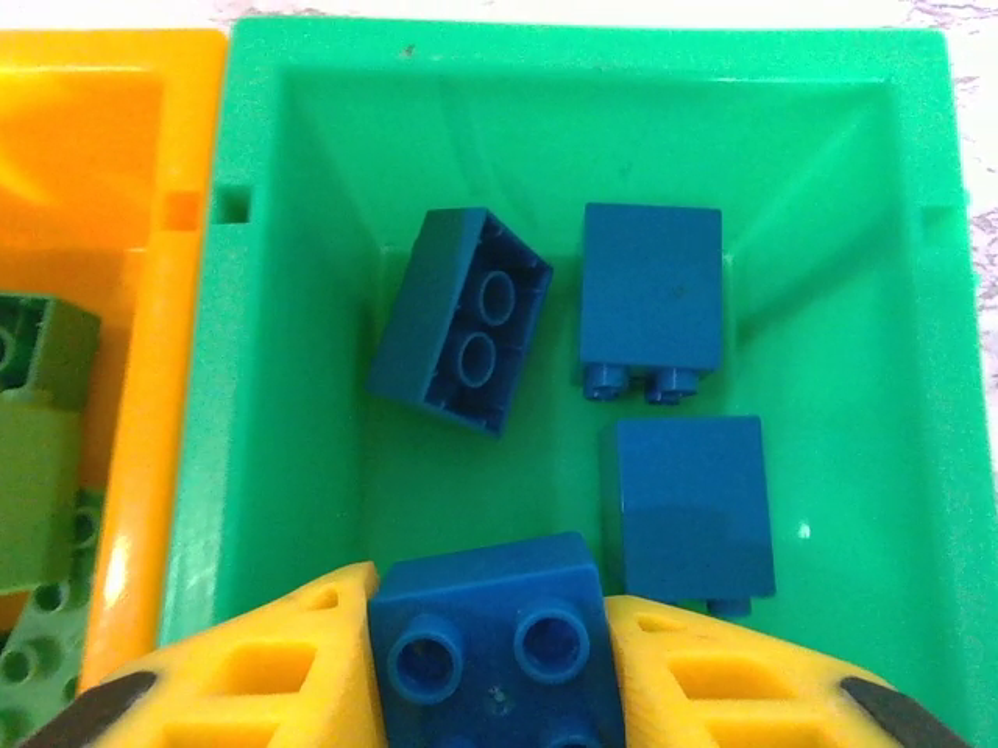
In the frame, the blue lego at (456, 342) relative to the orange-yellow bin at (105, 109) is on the right.
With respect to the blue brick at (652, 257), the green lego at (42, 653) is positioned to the left in the frame.
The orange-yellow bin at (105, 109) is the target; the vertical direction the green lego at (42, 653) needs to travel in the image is up.
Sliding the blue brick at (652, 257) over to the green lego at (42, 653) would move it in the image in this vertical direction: down.
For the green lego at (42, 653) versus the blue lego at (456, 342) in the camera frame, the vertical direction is down.
